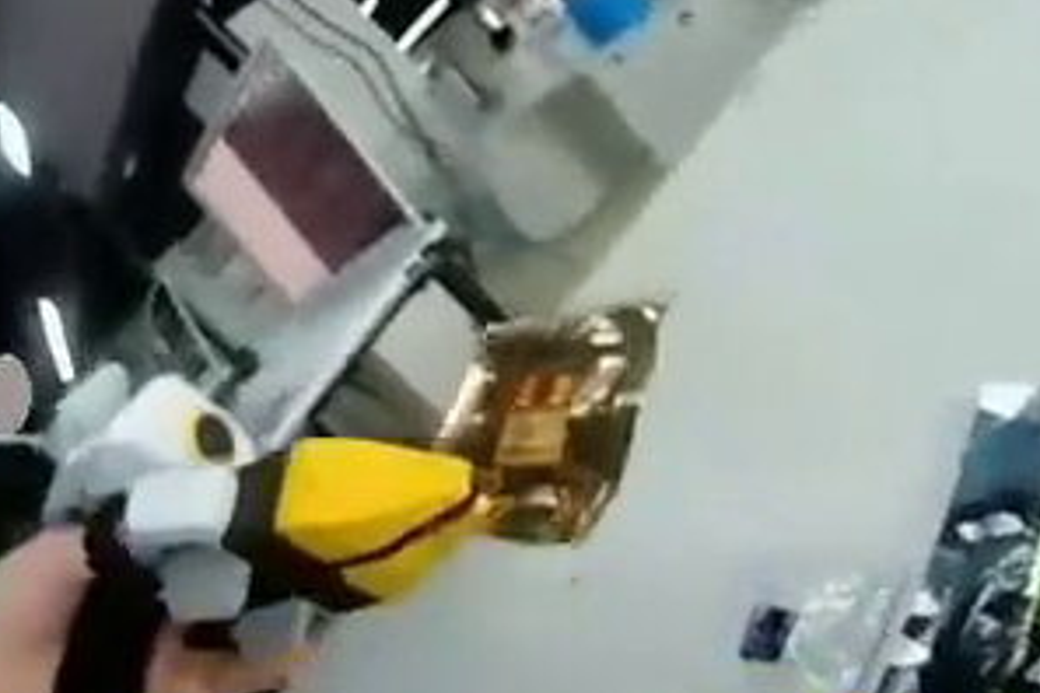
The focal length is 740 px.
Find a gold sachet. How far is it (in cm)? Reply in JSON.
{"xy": [544, 418], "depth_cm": 17.0}
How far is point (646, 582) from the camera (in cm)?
33.0
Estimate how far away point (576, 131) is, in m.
3.458
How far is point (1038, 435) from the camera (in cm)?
22.3
